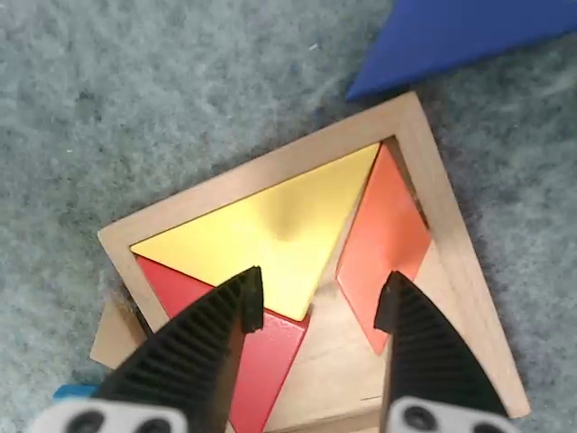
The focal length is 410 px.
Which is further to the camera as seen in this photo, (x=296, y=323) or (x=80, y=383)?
(x=80, y=383)

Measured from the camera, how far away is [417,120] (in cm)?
12.7

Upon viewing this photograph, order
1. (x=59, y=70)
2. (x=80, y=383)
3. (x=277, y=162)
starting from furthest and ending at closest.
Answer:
(x=80, y=383) → (x=59, y=70) → (x=277, y=162)

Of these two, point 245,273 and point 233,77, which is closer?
point 245,273

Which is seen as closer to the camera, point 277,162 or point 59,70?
point 277,162

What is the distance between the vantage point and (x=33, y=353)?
0.731 ft

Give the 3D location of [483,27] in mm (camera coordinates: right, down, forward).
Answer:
(55, -51, 115)

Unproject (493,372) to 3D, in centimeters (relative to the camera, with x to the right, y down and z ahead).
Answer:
(7.7, 5.9, 15.1)

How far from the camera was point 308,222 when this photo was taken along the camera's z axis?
0.147 meters

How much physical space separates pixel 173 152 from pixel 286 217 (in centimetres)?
5.7

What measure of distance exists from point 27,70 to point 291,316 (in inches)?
6.05

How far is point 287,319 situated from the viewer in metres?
0.162

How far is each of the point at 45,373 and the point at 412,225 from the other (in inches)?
8.36

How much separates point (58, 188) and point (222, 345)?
136 millimetres

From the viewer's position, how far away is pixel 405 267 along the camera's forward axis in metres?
0.146

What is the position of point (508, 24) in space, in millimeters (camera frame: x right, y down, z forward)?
(62, -51, 113)

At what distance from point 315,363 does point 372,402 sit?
0.094ft

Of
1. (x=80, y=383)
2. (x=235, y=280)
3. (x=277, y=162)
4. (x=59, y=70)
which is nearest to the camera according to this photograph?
(x=235, y=280)

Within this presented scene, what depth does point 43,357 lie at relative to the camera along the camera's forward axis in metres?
0.222

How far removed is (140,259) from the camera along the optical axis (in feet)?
0.545

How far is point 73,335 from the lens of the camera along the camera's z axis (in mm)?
212

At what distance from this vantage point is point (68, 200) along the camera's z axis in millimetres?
189

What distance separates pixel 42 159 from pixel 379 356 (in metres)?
0.170
